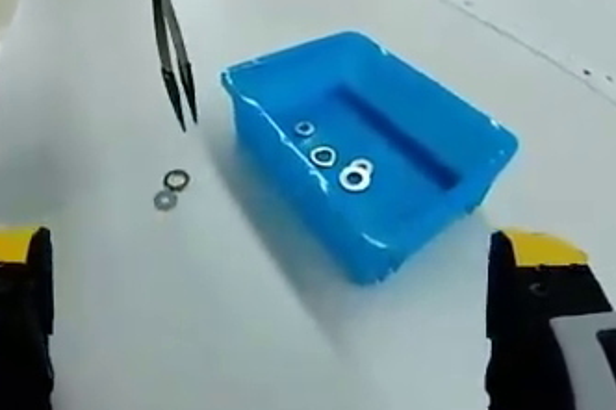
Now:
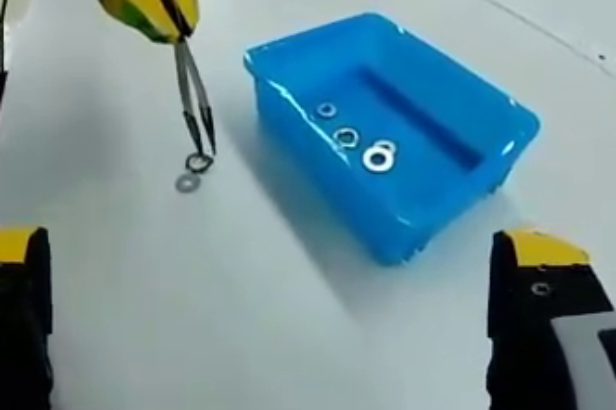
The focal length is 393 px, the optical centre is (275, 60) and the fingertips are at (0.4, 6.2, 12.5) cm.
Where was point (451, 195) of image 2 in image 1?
[428, 215]
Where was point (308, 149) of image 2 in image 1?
[285, 167]
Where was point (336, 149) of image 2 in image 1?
[313, 168]
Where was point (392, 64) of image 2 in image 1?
[372, 84]
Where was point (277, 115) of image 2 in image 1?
[254, 134]
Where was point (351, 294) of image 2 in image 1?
[327, 312]
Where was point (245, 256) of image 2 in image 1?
[221, 274]
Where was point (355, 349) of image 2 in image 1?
[330, 366]
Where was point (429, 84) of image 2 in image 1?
[409, 104]
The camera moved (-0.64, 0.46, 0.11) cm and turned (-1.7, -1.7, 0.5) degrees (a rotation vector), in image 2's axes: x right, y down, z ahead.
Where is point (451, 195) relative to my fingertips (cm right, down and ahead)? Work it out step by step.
Match in image 1: (428, 215)
Lens distortion: too large to triangulate
Depth by eye ≈ 16.2 cm
Right of the camera ≈ 8.2 cm
Down from the camera ≈ 6.3 cm
From the fingertips = (right, down, depth) - fingertips = (8.2, 6.3, 16.2) - (0.4, 6.2, 12.5) = (7.8, 0.1, 3.7) cm
If I closed now, would that point be between the fingertips? no
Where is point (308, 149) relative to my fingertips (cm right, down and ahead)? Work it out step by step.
Match in image 1: (285, 167)
Lens distortion: small
Without the rotation = (285, 167) rotated by (1.7, 1.7, -0.5) degrees = (297, 155)
Disparity in x = 297 - 308 = -11 px
Pixels from centre = 297 - 275 = 22 px
Depth = (focal length × move right - pixels from centre × move ahead) / disparity = (393 × (-0.64) - 22 × 0.11) / (-11) = (-251.52 - 2.42) / (-11) = -253.94 / (-11) = 23.1 cm
Right of the camera = (x - centre x) × depth / focal length = (308 - 275) × 23.1 / 393 = 1.9 cm
Down from the camera = (y - centre y) × depth / focal length = (149 - 60) × 23.1 / 393 = 5.2 cm
From the fingertips = (right, down, depth) - fingertips = (1.9, 5.2, 23.1) - (0.4, 6.2, 12.5) = (1.5, -1.0, 10.6) cm
If I closed now, would that point be between the fingertips? no
